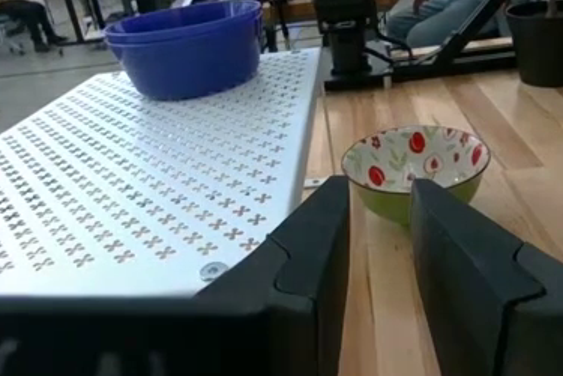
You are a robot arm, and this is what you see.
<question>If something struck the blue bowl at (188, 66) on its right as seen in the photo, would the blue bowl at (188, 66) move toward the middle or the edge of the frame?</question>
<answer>the edge</answer>
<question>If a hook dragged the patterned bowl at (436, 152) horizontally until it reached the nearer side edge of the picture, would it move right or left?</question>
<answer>right</answer>
